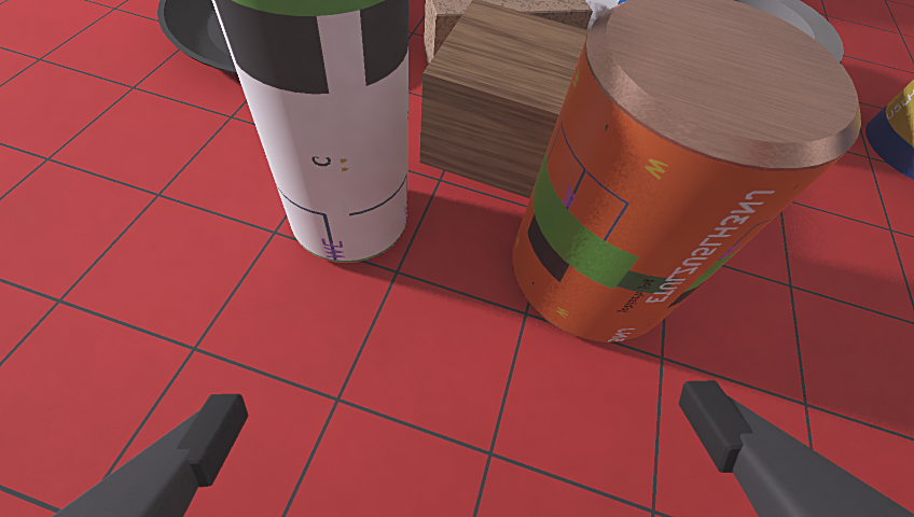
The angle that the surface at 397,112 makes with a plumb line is 0 degrees.
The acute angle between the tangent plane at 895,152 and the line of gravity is 0 degrees.
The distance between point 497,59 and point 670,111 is 11.9 cm.
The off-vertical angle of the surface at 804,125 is 90 degrees.
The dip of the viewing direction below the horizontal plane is 56 degrees.
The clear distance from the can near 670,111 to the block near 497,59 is 0.5 cm.
